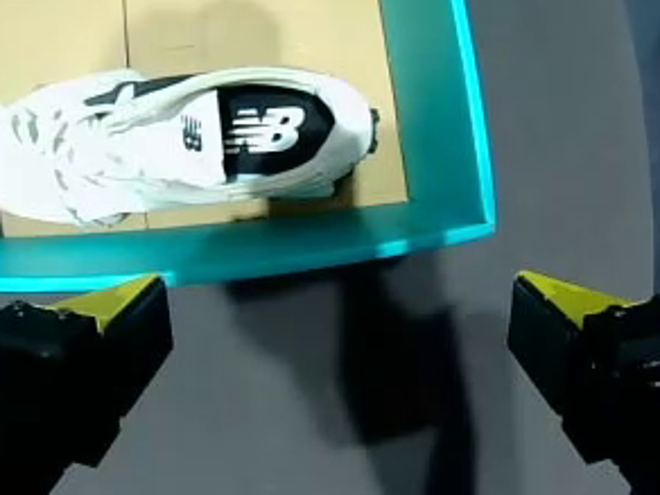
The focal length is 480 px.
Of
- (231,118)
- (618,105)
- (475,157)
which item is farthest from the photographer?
(618,105)

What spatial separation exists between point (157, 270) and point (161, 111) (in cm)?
9.1

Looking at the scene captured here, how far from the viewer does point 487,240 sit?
0.41 m

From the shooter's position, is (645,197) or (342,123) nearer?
(342,123)

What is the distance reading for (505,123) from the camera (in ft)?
1.29

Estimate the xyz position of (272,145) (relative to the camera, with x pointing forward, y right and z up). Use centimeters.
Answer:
(31.1, -3.8, 6.7)

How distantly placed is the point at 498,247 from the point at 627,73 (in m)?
0.23

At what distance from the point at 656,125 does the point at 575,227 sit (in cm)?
15.8

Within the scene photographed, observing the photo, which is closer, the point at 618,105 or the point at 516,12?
the point at 516,12

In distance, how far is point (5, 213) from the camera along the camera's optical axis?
34.3 cm

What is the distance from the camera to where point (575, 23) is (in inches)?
15.24

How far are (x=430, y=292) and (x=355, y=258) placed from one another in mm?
181

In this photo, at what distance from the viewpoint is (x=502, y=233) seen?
1.345 ft

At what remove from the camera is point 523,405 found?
45.0cm

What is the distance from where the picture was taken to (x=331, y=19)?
0.35 m

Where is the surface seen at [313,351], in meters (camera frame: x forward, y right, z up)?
(0.404, -0.014, -0.090)

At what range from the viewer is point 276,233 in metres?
0.31
